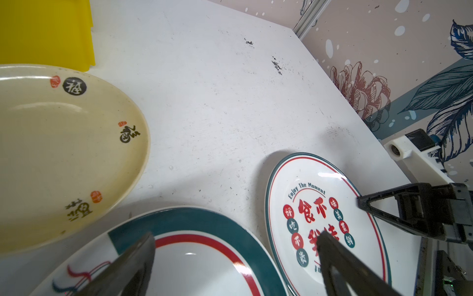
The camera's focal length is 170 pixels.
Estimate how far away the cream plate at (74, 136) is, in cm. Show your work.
Real span ≈ 14.5 cm
Edge pixels: (74, 70), (74, 231)
Span in pixels = 231 − 70 = 161 px
Depth = focal length × real span / span in pixels = 170 × 14.5 / 161 = 15.3 cm
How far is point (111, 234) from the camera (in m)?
0.118
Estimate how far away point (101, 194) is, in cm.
14.0
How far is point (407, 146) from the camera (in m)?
0.260
